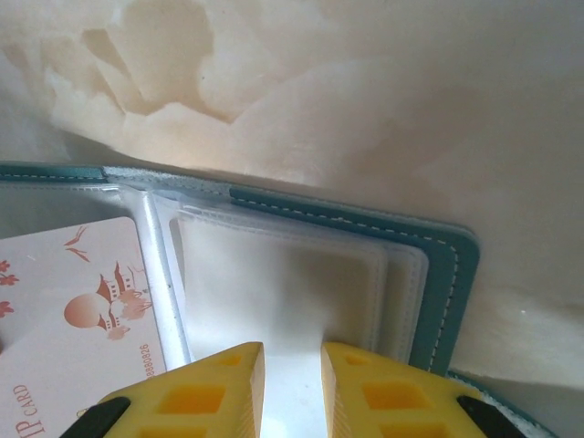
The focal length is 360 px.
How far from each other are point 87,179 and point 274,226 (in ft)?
0.21

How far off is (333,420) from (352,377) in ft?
0.04

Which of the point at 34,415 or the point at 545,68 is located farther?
the point at 34,415

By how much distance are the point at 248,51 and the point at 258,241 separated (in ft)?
0.14

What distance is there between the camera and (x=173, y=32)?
3.12 inches

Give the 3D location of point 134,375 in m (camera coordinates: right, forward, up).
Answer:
(-0.050, 0.113, -0.049)

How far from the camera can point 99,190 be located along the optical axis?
0.11 meters

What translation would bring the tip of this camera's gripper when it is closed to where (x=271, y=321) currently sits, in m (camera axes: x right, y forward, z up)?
(-0.006, 0.002, 0.009)

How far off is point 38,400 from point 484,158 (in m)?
0.13

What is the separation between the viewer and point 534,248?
2.66 inches

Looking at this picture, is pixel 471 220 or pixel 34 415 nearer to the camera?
pixel 471 220

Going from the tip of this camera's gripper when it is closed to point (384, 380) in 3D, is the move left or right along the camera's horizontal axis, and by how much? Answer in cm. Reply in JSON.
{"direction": "right", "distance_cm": 1.7}

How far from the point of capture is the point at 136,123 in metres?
0.10

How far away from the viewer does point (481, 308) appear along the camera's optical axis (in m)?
0.08

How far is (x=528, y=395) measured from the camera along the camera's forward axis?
8.3cm

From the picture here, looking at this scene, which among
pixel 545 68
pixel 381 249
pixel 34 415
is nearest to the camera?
pixel 545 68

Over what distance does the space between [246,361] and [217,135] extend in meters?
0.05

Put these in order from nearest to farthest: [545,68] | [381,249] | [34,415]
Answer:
1. [545,68]
2. [381,249]
3. [34,415]

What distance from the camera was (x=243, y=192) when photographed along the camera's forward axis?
0.293 feet

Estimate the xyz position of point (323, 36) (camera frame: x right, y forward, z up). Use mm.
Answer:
(6, 66, 35)

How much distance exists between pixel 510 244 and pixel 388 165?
28mm

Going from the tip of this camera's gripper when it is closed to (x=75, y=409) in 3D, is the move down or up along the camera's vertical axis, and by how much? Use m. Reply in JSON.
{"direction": "down", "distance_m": 0.019}

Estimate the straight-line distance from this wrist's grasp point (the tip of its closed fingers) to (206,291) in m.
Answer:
0.03

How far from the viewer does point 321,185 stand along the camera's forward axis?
3.20 inches

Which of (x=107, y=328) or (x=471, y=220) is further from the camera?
(x=107, y=328)

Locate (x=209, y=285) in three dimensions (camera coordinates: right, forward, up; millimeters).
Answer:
(-23, 98, -17)

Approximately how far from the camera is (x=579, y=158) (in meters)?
0.06
